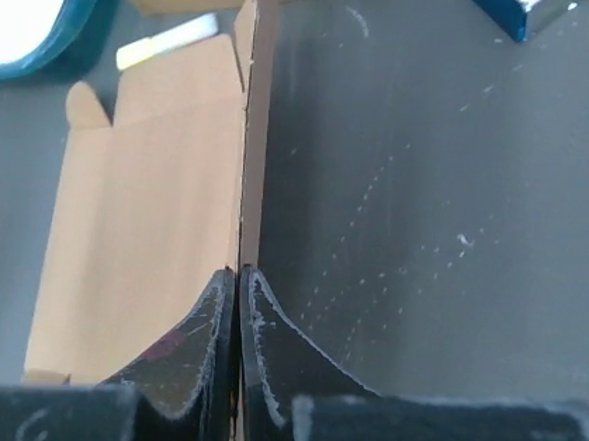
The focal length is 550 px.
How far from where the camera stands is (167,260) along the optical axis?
50.3 cm

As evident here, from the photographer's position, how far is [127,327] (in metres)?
0.500

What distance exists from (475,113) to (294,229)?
0.561 ft

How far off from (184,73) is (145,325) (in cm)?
24.9

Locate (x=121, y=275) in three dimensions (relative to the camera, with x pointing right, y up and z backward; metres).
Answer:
(-0.165, -0.053, -0.516)

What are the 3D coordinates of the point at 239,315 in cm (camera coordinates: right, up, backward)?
(-1.1, -1.9, -11.3)

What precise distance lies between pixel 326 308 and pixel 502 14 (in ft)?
0.877

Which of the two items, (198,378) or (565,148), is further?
(565,148)

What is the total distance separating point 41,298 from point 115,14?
0.325 metres

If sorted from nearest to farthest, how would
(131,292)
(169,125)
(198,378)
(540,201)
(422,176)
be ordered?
(198,378), (540,201), (422,176), (131,292), (169,125)

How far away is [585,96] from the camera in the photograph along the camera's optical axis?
1.355 feet

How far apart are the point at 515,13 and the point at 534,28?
0.022 m

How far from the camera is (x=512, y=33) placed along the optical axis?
1.436 feet

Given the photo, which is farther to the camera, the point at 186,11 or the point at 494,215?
the point at 186,11

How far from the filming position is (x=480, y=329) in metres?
0.399

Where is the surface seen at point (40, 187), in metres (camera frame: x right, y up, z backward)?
(-0.280, 0.036, -0.584)

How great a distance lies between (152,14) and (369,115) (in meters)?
0.278

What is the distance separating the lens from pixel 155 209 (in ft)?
1.711

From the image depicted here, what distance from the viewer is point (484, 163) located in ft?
1.400

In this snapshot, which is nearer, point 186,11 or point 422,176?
point 422,176

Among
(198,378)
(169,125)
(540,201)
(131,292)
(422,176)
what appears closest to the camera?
(198,378)

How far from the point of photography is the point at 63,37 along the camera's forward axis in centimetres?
51.6

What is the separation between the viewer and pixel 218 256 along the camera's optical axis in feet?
1.593
